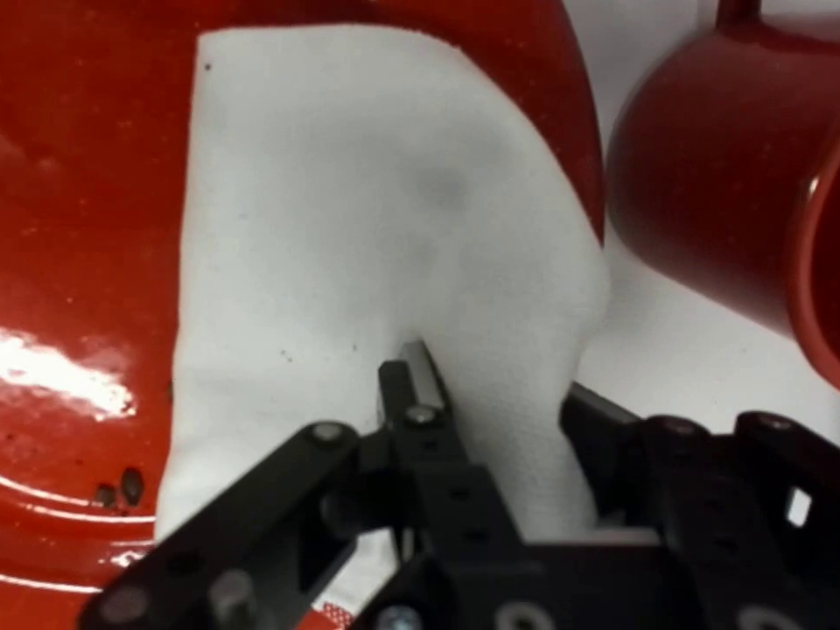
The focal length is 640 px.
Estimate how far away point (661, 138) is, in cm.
17.2
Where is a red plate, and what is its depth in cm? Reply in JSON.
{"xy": [32, 219], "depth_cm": 17.4}
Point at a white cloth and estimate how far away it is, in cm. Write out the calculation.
Position in the image: (347, 201)
Opposite edges: (180, 278), (604, 303)
Apparent size = √((604 - 180)² + (303 - 278)²) = 425 px
True size ≈ 10.5 cm
Distance from the camera = focal length · true size / apparent size = 640 · 10.5 / 425 = 15.8 cm
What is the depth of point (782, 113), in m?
0.135
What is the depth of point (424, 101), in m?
0.146
